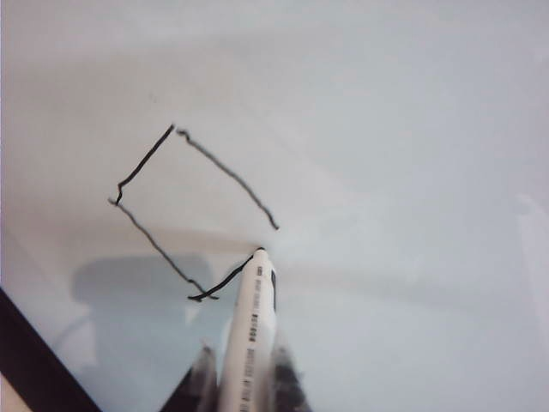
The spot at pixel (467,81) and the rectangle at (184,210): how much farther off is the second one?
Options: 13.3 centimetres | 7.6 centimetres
7.6 centimetres
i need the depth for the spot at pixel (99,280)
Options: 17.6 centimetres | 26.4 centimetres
26.4 centimetres
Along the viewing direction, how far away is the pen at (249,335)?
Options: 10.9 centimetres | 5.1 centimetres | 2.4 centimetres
10.9 centimetres
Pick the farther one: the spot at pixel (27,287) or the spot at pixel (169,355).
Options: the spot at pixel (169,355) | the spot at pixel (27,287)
the spot at pixel (27,287)
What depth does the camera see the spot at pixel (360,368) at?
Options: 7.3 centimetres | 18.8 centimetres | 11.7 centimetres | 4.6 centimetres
18.8 centimetres
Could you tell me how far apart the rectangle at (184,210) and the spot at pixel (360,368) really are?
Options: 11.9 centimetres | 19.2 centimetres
11.9 centimetres
